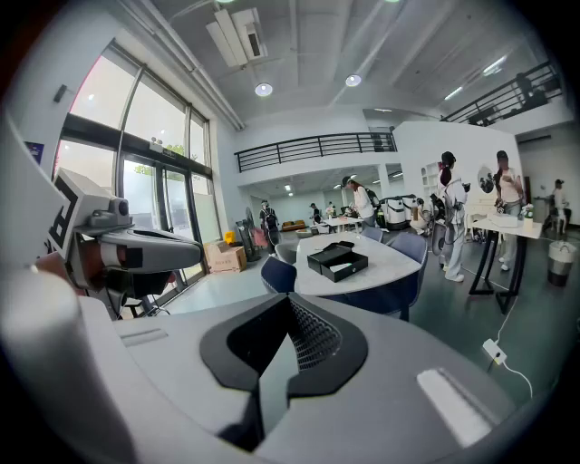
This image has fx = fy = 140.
Q1. For this image, determine the depth of pixel (278, 131). Answer in a sentence.
A1. The depth is 418 cm.

Q2. So is pixel (407, 190) further from the camera than 700 cm, would you say?
A2. no

Q3. How far back from pixel (170, 206) is pixel (311, 156) along the optical axis? Tell me briefly.
A3. Estimated 213 cm.

Q4. How much more distant from the viewpoint is pixel (259, 117) than pixel (237, 250)? Tell me briefly.
A4. Around 130 cm, I think.

Q5. Range to pixel (181, 218)? Tell me briefly.
A5. Maybe 237 cm.

